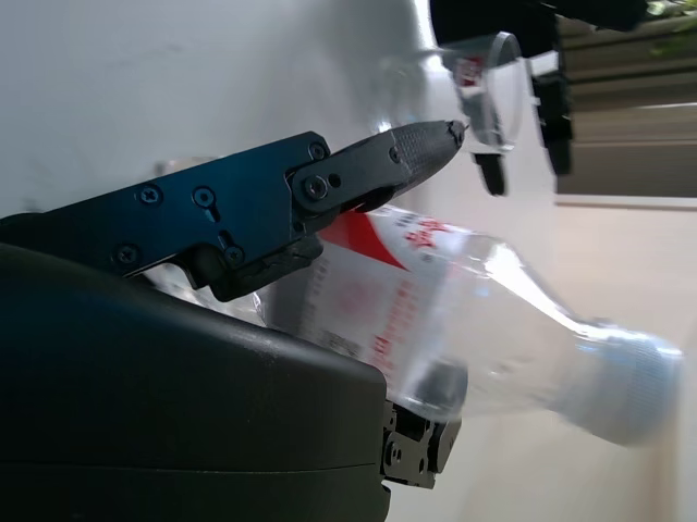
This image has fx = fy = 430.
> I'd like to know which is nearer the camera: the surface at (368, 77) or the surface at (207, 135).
The surface at (207, 135) is the nearer one.
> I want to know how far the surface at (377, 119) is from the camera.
Looks like 30.6 cm.
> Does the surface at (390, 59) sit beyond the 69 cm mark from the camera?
no
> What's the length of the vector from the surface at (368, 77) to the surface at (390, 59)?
My estimate is 2.9 cm.
